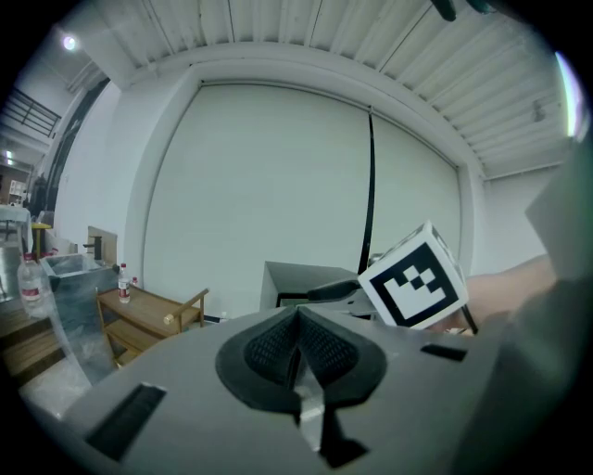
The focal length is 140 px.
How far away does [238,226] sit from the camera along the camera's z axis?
0.928 m

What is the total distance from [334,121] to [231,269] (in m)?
1.525

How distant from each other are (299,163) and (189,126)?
104.1 cm

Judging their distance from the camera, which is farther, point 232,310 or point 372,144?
point 372,144

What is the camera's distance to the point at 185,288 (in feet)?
2.827

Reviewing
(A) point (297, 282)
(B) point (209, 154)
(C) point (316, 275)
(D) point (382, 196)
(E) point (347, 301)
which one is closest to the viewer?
(E) point (347, 301)

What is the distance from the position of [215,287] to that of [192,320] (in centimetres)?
33.0

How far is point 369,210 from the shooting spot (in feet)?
3.527

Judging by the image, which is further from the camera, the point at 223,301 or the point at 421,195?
the point at 421,195

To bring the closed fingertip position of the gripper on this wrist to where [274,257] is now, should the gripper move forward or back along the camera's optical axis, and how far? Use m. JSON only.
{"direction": "forward", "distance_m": 0.857}

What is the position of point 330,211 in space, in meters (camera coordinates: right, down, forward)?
(0.259, -0.197, 1.027)

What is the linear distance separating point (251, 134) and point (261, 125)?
0.124m

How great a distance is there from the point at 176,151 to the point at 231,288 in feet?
3.929

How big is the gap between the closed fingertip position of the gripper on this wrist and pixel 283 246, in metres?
0.871

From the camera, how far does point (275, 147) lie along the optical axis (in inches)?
37.93

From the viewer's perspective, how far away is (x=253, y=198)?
94.2 centimetres

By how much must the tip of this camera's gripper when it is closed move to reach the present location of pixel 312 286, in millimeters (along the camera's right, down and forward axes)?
(32, 63, 208)

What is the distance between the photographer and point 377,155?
3.531 feet

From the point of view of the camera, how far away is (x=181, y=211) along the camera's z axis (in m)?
0.857

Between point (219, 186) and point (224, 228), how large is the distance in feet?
1.012

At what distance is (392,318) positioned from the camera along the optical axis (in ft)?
0.297

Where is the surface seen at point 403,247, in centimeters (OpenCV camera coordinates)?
(8.2, 0.8, 9.1)

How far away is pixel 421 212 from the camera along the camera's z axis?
1152 millimetres

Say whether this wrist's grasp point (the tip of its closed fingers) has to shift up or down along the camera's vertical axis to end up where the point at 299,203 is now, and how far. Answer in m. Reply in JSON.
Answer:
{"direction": "up", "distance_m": 0.295}

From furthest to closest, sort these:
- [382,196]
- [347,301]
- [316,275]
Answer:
1. [382,196]
2. [316,275]
3. [347,301]

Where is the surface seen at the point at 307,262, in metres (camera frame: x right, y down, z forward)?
(0.082, 0.182, 1.005)

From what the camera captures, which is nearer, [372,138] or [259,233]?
[259,233]
